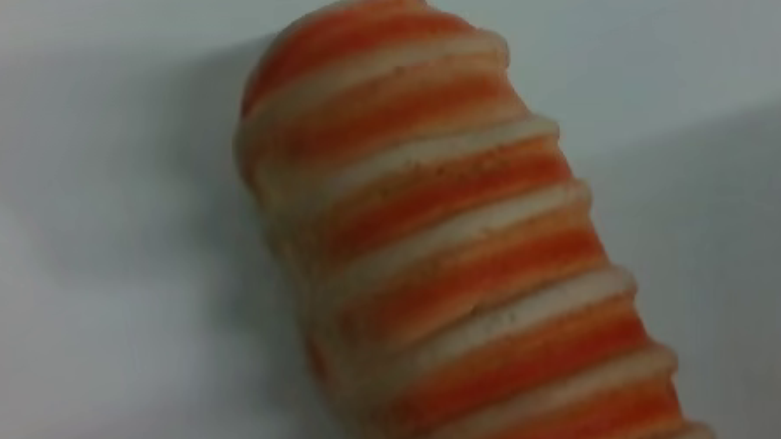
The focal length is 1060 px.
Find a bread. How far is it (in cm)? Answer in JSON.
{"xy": [488, 366], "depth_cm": 18.5}
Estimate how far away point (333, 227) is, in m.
0.20
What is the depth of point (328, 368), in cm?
20.3
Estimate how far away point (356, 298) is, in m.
0.20
